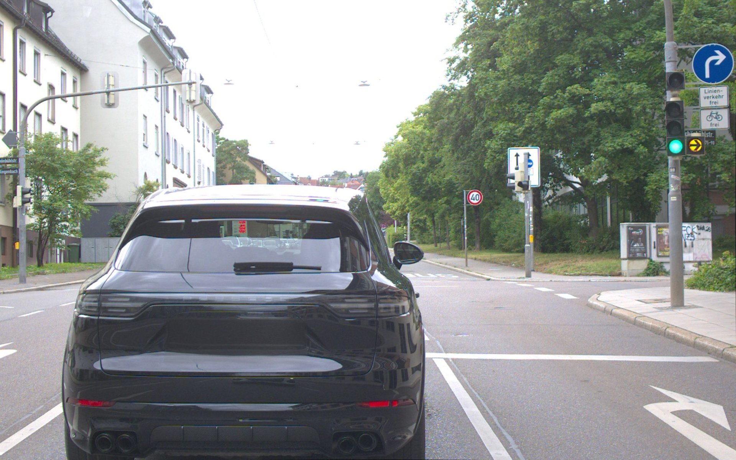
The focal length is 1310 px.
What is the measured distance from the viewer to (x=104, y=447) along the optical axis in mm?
6862

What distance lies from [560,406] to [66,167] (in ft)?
148

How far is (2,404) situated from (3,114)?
140 feet

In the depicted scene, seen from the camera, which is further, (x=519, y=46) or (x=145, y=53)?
(x=145, y=53)

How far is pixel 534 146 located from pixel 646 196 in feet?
15.4

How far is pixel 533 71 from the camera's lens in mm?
44779

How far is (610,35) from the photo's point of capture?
41383mm

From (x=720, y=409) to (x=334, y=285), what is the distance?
5134 millimetres

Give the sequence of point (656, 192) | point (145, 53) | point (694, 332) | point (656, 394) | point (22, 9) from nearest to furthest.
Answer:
1. point (656, 394)
2. point (694, 332)
3. point (656, 192)
4. point (22, 9)
5. point (145, 53)

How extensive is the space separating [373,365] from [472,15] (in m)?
48.5

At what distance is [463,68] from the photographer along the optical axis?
53015mm

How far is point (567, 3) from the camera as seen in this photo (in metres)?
42.8

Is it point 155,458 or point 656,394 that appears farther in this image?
point 656,394

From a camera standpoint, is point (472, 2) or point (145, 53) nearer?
point (472, 2)

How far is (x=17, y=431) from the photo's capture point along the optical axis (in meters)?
9.20

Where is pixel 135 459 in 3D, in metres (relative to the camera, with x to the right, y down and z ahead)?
(-1.14, 1.15, 6.53)

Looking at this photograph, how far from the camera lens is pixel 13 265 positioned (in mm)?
44828

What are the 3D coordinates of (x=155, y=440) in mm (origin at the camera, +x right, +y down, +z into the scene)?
(-1036, 1050, 6464)

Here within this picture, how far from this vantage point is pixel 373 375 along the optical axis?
6.51 meters

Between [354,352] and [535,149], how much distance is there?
35.7 meters

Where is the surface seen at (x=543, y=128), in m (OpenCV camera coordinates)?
(5.74, -3.09, 42.37)

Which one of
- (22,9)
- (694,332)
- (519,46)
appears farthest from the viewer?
(22,9)

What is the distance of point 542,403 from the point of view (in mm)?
10665
